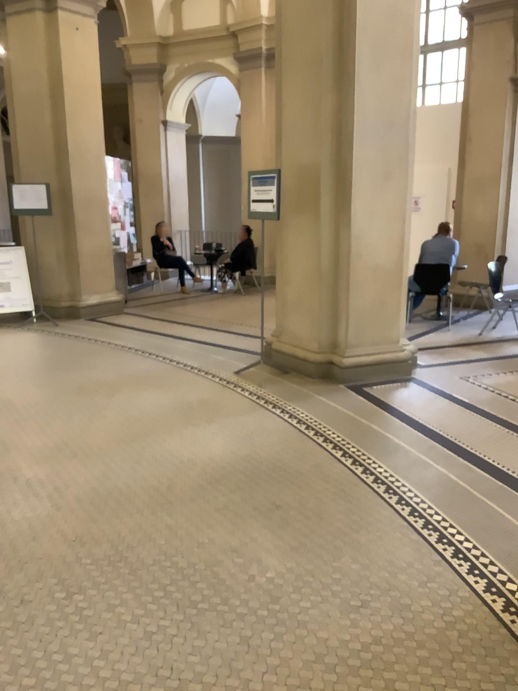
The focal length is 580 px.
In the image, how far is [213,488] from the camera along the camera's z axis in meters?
3.22

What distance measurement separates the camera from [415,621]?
86.3 inches

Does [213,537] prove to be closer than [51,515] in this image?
Yes

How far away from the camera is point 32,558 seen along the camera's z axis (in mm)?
2594

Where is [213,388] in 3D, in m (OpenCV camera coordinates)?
(-0.40, 0.38, 4.89)

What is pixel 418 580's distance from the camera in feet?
7.96

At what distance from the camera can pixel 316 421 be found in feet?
13.8

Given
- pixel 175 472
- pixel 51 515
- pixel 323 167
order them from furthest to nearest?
pixel 323 167 > pixel 175 472 > pixel 51 515

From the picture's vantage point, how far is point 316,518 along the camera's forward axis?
9.55ft

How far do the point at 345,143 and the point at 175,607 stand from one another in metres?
3.84

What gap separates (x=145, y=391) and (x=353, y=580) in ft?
9.21

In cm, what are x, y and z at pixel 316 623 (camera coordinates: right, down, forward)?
(21, 106, 219)

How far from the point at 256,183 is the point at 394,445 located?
8.14 ft

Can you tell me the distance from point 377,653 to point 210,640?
1.97ft

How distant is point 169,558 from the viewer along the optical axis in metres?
2.59

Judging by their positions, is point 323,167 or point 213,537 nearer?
point 213,537

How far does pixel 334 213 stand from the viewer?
4965mm

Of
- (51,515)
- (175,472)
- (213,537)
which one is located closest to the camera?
(213,537)

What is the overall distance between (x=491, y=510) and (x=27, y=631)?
221cm

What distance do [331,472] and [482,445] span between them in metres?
1.08

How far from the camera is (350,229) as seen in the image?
190 inches

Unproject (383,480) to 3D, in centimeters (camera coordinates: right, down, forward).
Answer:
(70, 78, 330)

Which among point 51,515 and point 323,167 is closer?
point 51,515
